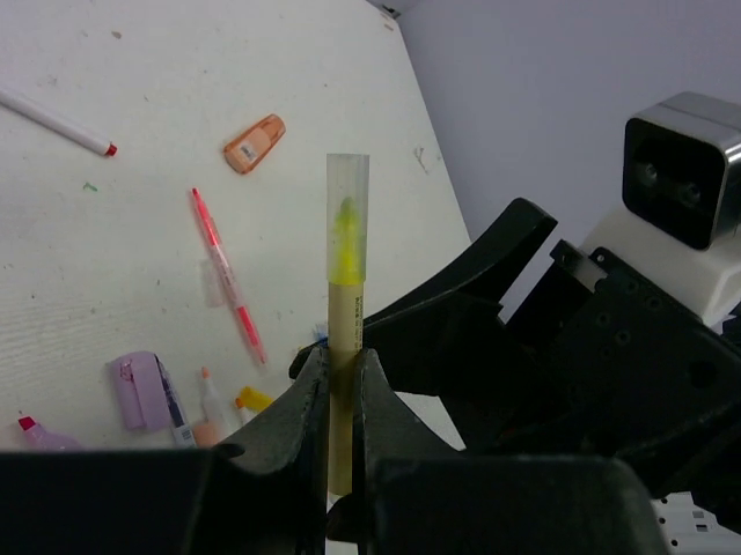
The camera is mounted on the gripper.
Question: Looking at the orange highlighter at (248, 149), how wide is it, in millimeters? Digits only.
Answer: 24

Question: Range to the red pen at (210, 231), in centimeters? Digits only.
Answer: 32.6

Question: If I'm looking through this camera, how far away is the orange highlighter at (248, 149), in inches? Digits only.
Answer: 14.5

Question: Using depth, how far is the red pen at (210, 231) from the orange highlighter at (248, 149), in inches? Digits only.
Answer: 3.3

